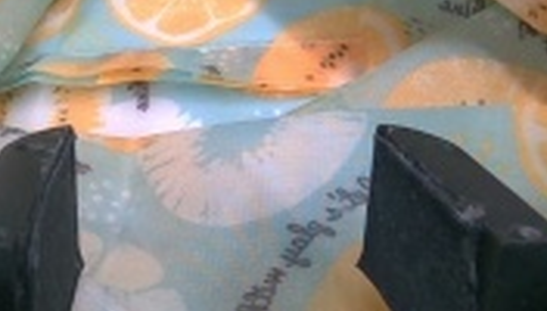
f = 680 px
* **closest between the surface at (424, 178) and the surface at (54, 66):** the surface at (424, 178)
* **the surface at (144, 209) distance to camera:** 13 cm
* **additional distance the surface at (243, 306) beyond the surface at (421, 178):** 4 cm
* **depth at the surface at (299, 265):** 12 cm
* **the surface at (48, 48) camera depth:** 18 cm
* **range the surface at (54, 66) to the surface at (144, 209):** 6 cm
